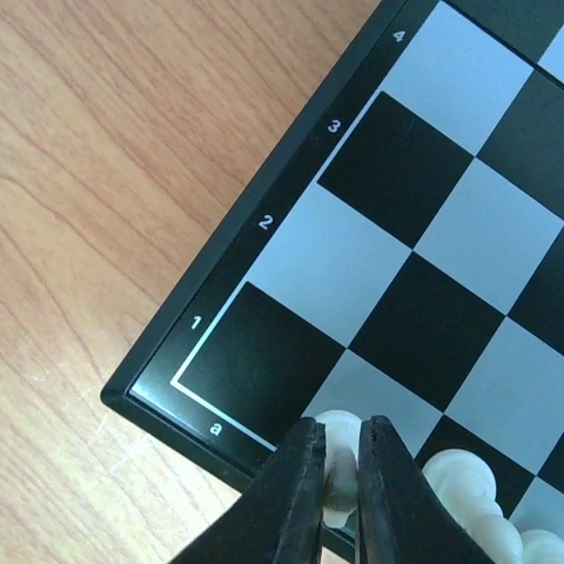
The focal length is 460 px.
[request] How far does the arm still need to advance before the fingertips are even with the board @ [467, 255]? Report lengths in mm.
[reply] about 45 millimeters
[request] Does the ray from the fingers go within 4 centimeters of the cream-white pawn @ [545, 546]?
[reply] no
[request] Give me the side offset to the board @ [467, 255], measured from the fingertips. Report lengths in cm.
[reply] 3.2 centimeters to the right
